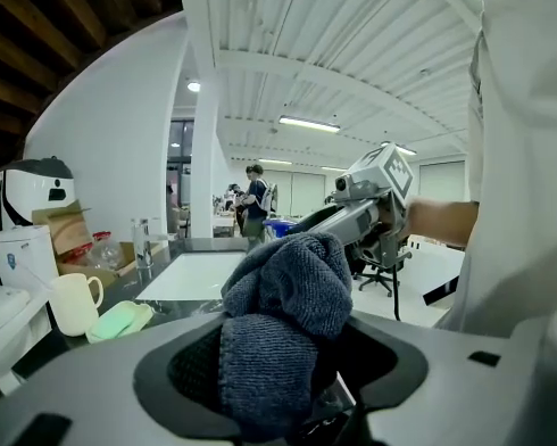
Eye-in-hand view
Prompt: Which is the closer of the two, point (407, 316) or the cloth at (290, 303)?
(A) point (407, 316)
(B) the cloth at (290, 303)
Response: B

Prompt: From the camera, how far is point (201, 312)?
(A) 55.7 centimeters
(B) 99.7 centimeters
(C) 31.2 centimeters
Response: C

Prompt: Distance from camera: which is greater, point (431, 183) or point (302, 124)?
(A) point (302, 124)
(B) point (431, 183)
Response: B

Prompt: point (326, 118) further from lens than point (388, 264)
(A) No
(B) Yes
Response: B

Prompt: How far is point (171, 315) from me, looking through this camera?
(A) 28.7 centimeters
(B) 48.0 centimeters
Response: A

